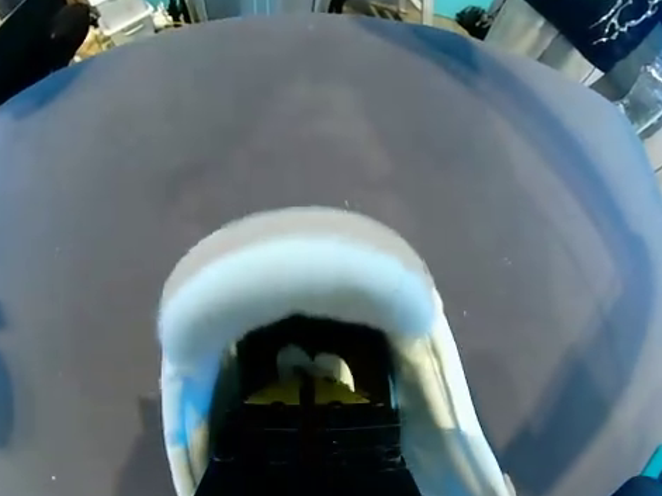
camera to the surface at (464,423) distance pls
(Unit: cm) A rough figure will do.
7 centimeters
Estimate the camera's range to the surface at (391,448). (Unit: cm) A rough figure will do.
7 centimeters
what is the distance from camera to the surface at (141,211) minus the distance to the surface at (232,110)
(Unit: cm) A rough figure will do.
-3 centimeters
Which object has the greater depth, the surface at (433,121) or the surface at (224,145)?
The surface at (433,121)
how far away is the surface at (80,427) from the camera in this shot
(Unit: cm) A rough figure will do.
11 centimeters
